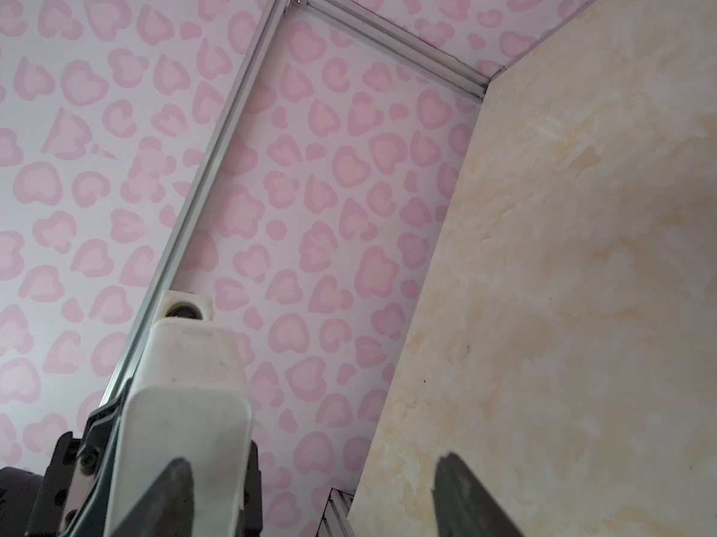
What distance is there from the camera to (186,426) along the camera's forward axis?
92mm

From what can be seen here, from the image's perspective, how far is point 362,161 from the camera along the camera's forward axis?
731mm

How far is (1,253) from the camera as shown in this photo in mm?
558

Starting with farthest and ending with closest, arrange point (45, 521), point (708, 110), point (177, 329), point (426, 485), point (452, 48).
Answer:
point (452, 48), point (426, 485), point (708, 110), point (45, 521), point (177, 329)

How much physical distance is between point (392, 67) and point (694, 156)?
1.729ft

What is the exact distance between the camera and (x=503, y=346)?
0.449 m

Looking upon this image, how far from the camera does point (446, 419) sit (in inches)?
19.33

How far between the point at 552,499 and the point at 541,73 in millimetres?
490

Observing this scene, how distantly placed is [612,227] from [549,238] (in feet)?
0.228

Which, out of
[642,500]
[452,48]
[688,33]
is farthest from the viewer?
[452,48]

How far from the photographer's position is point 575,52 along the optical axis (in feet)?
1.719

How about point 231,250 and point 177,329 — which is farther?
point 231,250

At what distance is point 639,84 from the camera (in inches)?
16.13

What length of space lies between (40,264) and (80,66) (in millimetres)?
308

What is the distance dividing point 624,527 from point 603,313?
0.466 feet

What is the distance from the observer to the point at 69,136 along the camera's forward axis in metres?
0.586

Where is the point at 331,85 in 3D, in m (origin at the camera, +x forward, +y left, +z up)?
(0.713, 0.053, 0.309)

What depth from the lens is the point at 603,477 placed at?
30.9cm

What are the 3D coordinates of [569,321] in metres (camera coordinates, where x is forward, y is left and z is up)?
(0.383, -0.182, -0.042)

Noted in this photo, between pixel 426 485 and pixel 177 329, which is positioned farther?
pixel 426 485

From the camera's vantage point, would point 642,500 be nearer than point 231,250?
Yes

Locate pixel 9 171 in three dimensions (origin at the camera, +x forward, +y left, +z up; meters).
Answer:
(0.561, 0.552, 0.143)

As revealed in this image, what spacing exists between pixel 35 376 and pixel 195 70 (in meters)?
0.528
